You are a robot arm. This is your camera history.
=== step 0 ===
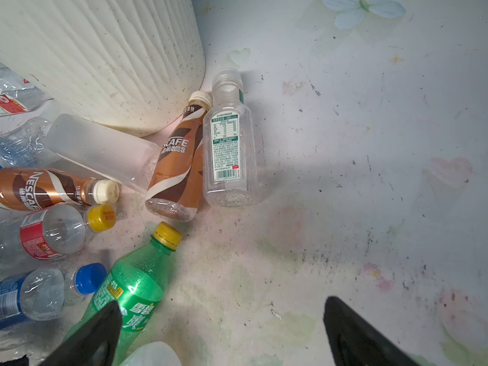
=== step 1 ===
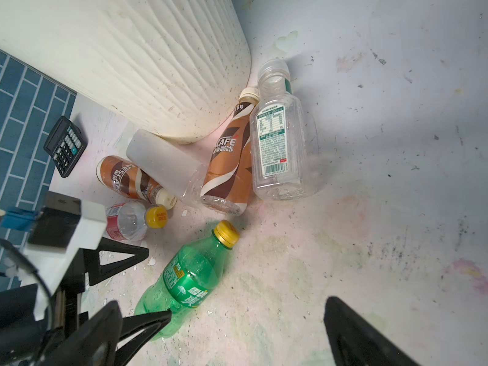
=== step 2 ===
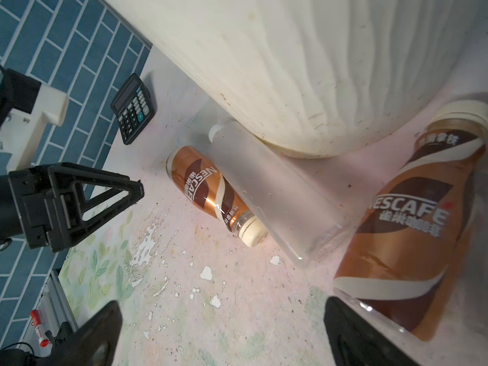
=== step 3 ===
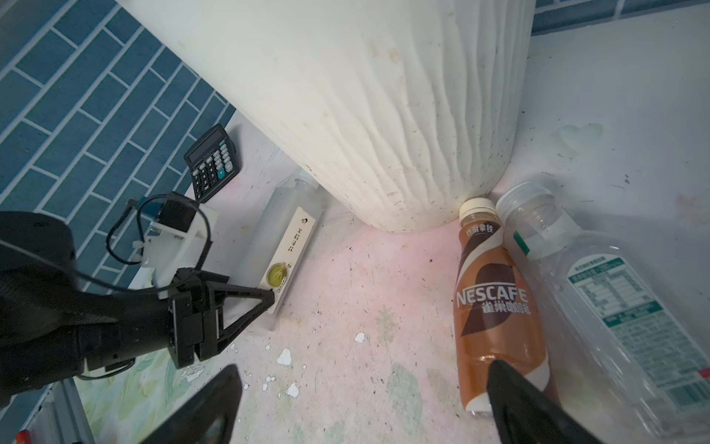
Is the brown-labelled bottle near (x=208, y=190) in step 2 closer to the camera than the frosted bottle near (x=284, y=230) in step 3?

yes

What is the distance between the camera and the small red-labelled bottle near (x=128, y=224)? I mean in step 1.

32.0 cm

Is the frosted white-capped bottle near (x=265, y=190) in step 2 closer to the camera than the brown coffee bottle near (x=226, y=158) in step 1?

yes

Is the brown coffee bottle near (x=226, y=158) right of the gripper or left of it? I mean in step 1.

right

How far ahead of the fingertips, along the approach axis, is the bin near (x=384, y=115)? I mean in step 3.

9.5 cm

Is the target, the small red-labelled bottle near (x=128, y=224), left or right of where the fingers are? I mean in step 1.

left

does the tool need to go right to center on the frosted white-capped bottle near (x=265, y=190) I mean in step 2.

yes

